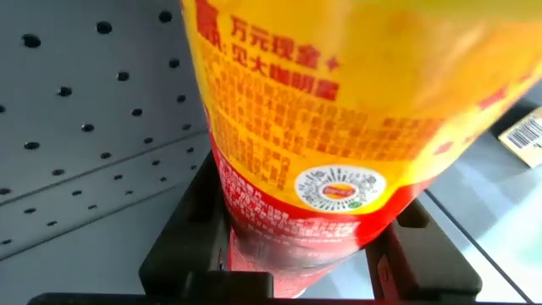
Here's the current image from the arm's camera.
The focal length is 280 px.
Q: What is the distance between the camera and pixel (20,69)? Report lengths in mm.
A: 101 millimeters
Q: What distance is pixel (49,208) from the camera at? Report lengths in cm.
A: 15.8 centimeters
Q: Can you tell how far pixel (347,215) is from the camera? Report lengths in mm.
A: 59 millimeters
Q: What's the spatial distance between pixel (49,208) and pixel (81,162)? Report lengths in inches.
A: 1.5 inches
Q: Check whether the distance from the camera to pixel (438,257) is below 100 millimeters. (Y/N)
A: Y
